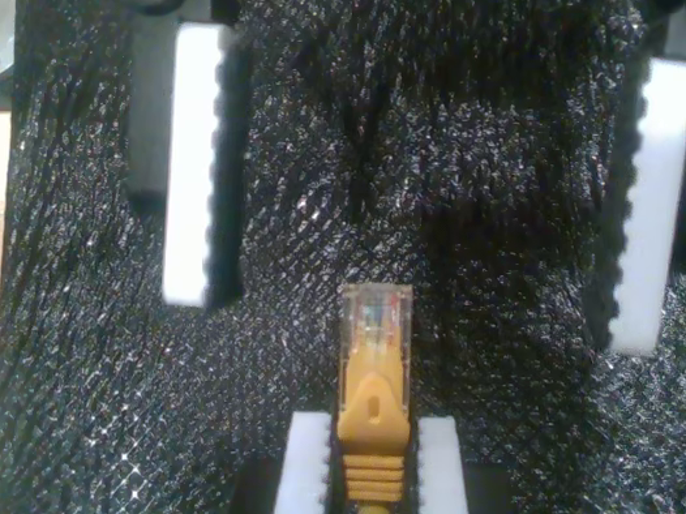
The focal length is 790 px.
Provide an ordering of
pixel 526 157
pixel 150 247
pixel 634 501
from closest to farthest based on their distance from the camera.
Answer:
pixel 634 501 → pixel 526 157 → pixel 150 247

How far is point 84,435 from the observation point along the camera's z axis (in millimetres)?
426

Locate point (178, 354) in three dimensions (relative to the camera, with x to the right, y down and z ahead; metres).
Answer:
(-0.086, 0.051, 0.419)

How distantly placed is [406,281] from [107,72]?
0.658 ft

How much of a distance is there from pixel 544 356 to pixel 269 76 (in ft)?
0.665

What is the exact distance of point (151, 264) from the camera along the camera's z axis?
0.429m

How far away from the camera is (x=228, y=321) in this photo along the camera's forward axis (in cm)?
41.4

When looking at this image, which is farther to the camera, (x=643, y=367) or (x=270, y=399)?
(x=270, y=399)

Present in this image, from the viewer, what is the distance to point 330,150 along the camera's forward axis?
412mm

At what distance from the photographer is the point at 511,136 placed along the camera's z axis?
1.296 feet

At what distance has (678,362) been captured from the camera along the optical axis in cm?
36.7

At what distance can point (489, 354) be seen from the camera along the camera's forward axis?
0.385 m

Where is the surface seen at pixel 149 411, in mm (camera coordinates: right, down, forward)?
(-100, 80, 419)

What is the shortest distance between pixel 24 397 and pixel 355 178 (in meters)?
0.213

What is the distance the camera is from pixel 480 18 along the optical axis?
0.404 m

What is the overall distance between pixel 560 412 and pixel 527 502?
0.147ft

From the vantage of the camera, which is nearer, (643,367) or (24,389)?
(643,367)

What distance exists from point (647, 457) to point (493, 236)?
125mm

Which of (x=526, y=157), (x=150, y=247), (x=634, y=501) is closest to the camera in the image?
(x=634, y=501)

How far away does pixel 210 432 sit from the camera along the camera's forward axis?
409mm

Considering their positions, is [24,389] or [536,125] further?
[24,389]

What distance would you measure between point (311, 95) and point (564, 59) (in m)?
0.130

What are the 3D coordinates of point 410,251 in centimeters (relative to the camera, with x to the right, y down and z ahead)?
(3.4, -0.3, 39.9)
